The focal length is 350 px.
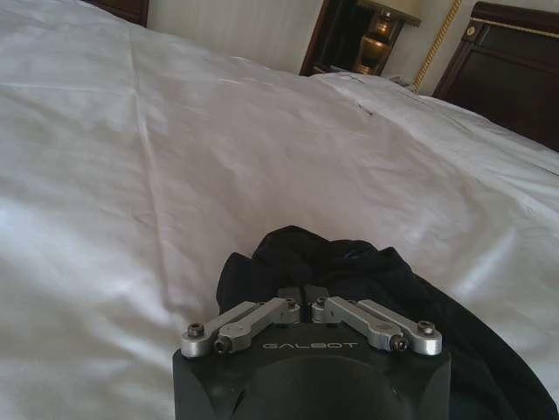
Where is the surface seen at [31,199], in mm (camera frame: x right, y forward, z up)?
(-202, 276, 12)

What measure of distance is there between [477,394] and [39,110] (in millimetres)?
525

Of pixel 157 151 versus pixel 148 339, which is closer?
pixel 148 339

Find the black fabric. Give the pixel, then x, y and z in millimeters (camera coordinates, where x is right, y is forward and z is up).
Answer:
(366,272), at (64, 259, -44)

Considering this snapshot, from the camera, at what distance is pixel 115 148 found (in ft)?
1.258

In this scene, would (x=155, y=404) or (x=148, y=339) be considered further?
(x=148, y=339)

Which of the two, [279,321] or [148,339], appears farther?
[148,339]

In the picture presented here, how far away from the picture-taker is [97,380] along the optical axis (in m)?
0.181

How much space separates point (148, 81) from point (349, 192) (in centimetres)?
41.3

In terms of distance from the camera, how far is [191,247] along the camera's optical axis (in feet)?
0.954

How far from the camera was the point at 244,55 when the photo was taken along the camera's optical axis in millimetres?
3250

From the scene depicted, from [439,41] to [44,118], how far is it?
2340 mm

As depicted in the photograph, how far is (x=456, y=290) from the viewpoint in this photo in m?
0.408

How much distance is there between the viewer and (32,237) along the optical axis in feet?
0.818

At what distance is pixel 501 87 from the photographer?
177.7 centimetres

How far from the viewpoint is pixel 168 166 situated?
15.12 inches

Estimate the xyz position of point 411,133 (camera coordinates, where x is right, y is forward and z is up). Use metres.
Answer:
(0.418, 1.098, 0.260)

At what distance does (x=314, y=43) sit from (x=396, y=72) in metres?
1.245
